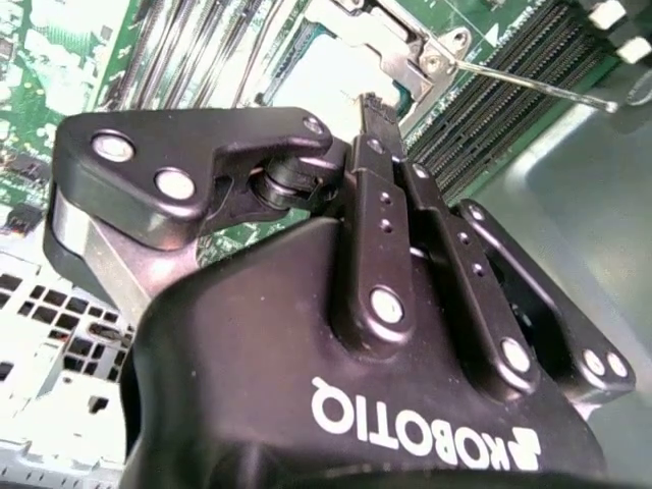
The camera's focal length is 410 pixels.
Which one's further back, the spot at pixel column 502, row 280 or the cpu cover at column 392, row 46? The cpu cover at column 392, row 46
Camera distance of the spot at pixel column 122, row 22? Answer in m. About 0.126 m
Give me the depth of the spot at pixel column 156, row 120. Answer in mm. About 77 mm
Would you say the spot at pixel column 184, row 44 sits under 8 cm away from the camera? No
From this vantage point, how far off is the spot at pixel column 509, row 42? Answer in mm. About 162 mm
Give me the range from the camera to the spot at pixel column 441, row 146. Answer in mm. About 190 mm
